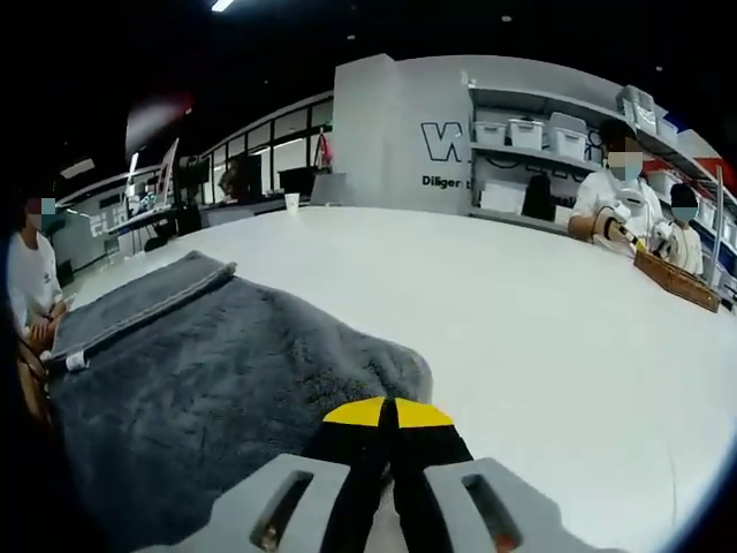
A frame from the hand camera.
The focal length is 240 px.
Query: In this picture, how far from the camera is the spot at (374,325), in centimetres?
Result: 20.2 centimetres.
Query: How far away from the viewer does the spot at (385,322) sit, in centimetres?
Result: 20.7 centimetres.
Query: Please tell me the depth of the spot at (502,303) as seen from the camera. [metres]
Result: 0.238 metres.
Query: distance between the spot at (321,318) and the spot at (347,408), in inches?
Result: 4.0 inches.
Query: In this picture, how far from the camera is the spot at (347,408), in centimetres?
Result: 9.5 centimetres.
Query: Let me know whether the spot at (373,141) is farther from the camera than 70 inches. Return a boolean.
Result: True
